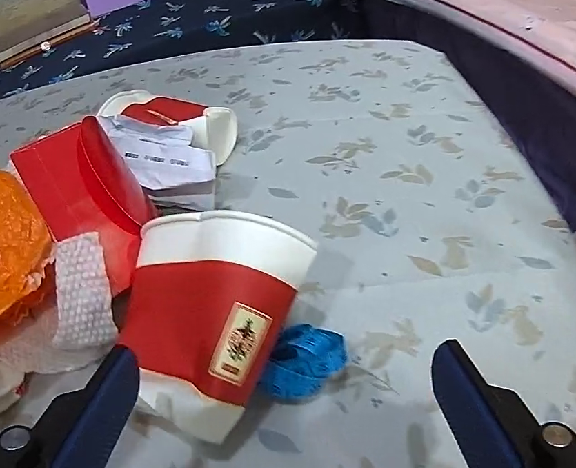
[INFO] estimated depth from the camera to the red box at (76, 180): 19.0 cm
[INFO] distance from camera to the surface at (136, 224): 20.2 cm
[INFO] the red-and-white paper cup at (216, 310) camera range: 15.1 cm
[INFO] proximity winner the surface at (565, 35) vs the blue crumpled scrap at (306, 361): The blue crumpled scrap at (306, 361)
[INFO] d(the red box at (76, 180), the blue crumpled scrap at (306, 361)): 13.7 cm
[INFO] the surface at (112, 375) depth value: 9.2 cm
